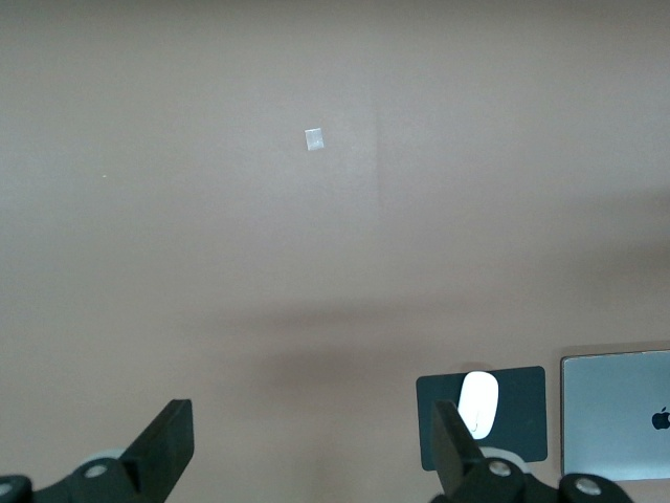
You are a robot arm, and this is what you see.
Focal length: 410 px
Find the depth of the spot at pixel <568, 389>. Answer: Close to 64.6 centimetres.
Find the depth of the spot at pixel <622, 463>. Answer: Close to 66.1 centimetres.
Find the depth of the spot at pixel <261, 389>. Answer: Close to 65.0 centimetres.
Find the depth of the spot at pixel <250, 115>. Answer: Close to 60.1 centimetres.
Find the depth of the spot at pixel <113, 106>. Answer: Close to 59.9 centimetres.
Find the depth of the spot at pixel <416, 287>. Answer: Close to 63.1 centimetres.
